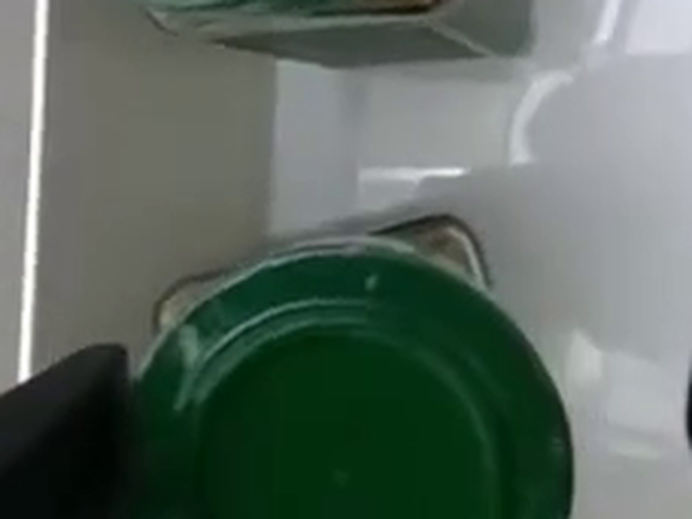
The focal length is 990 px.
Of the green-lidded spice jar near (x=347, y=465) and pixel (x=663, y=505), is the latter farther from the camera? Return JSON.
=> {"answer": true}
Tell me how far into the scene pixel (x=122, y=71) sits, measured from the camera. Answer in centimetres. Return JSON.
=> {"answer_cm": 15.0}
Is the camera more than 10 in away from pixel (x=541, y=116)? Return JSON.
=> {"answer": false}
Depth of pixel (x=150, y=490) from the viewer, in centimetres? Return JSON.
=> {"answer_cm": 9.5}
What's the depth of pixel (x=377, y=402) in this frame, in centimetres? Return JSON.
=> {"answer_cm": 9.2}
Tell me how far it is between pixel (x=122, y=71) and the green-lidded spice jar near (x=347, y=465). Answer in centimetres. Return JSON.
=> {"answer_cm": 8.2}
